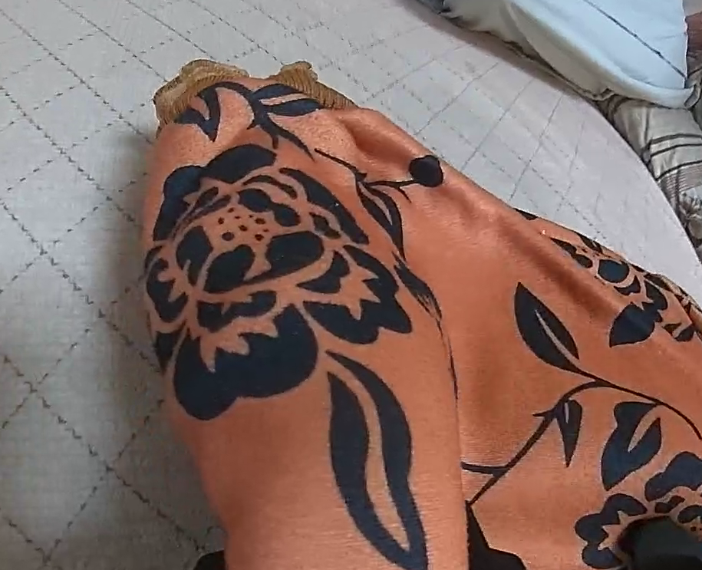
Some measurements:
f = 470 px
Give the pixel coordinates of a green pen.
not in view
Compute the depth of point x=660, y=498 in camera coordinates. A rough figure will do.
around 124 mm
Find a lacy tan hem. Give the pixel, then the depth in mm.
x=185, y=87, 149 mm
